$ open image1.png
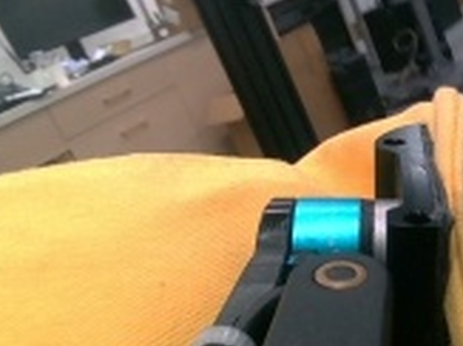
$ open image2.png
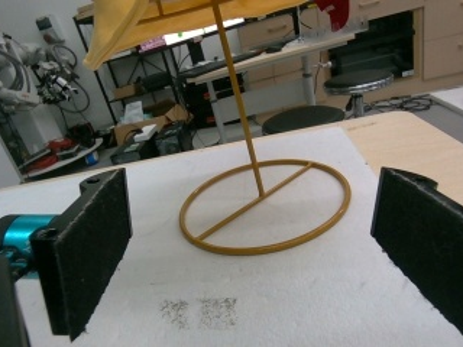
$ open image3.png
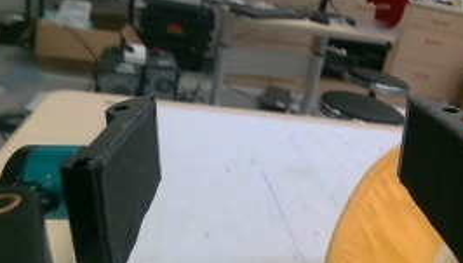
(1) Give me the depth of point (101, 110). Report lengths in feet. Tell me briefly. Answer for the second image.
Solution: The camera is separated from point (101, 110) by 10.8 ft.
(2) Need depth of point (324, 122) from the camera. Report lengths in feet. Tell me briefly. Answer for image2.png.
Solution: Point (324, 122) sits 3.8 ft from the camera.
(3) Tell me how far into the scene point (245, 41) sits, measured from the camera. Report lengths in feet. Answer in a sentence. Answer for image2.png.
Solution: Relative to the camera, point (245, 41) sits at a depth of 8.0 ft.
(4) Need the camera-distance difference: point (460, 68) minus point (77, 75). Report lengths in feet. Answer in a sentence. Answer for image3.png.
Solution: Subtracting the depth of point (77, 75) from that of point (460, 68) gives 1.8 ft.
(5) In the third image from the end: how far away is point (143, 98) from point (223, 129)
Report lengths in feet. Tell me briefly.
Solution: Between point (223, 129) and point (143, 98), the distance is 1.4 ft.
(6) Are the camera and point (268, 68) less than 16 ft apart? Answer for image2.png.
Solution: Yes
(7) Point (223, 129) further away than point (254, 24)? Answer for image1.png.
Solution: Yes
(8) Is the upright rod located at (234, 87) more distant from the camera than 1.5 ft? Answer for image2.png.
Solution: No
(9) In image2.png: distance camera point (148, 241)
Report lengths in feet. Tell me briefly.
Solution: Point (148, 241) sits 0.9 ft from the camera.
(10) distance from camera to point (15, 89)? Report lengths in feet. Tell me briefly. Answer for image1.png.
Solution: The camera depth at point (15, 89) is 9.1 ft.
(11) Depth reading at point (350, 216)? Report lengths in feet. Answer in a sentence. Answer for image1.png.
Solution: From where the picture was taken, point (350, 216) is about 0.3 ft away.
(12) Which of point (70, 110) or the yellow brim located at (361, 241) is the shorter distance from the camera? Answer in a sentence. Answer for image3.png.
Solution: Of point (70, 110) and the yellow brim located at (361, 241), the lower depth value goes to the yellow brim located at (361, 241).
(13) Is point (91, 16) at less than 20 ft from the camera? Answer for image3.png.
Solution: Yes
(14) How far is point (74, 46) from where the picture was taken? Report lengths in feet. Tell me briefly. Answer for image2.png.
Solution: The distance from the camera to point (74, 46) is 10.3 ft.
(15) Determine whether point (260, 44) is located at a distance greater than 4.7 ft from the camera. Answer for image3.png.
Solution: Yes
